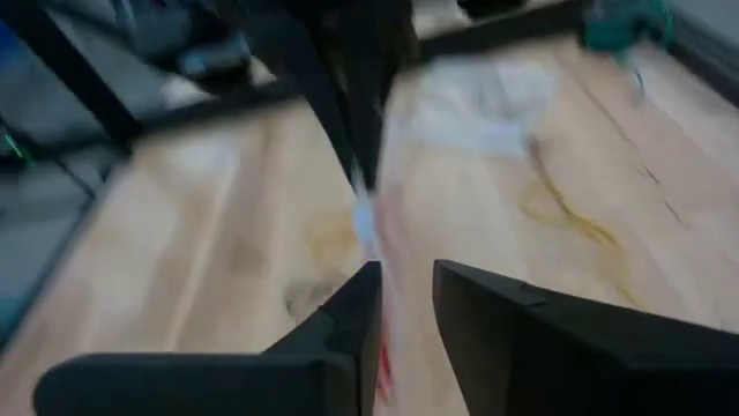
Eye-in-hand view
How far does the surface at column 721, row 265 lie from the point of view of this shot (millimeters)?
256 millimeters
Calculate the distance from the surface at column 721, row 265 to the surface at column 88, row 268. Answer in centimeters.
58.4 centimeters
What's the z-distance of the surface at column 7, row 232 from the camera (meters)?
0.504 meters
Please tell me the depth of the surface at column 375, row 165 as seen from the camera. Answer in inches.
6.7 inches
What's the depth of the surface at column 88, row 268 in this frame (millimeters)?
416 millimeters
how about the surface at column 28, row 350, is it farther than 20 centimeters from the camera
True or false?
True
